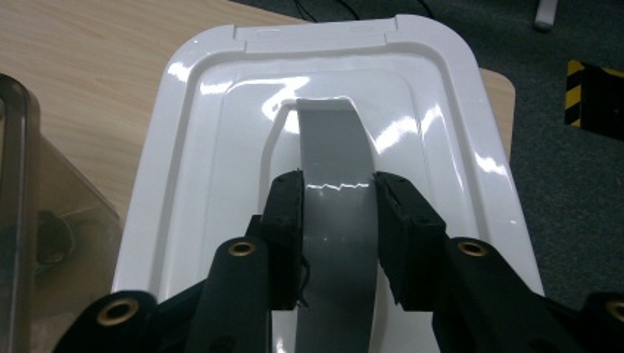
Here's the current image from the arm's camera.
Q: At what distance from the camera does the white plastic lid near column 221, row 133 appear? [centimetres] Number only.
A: 16.2
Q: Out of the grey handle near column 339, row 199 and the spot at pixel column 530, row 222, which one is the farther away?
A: spot at pixel column 530, row 222
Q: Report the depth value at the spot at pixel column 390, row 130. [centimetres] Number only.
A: 15.8
